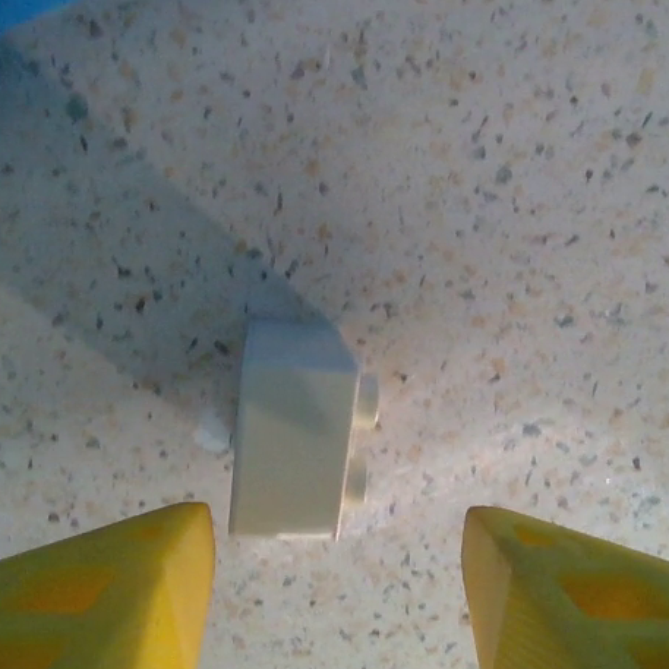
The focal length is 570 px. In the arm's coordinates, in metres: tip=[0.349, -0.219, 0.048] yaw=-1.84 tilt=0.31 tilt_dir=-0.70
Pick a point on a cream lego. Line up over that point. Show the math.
Cream lego: at (293, 429)
Where the gripper would land: (333, 523)
Gap right in the picture ≈ -0.006 m
Gap up in the picture ≈ 0.017 m
Picture right, in the arm's axes = (cos(yaw), sin(yaw)) = (cos(-1.84), sin(-1.84)) = (-0.266, -0.964)
Picture up, in the arm's axes = (-sin(yaw), cos(yaw)) = (0.964, -0.266)
Move = gap right × picture right + gap up × picture up = -0.006 × (-0.266, -0.964) + 0.017 × (0.964, -0.266) = (0.018, 0.001) m
New position = tip + move = (0.349, -0.219) + (0.018, 0.001) = (0.367, -0.218) m
Distance to move = √(0.018² + 0.001²) = 0.018 m
Already lined up (within 0.02 m)? 0.018 < 0.02, so yes
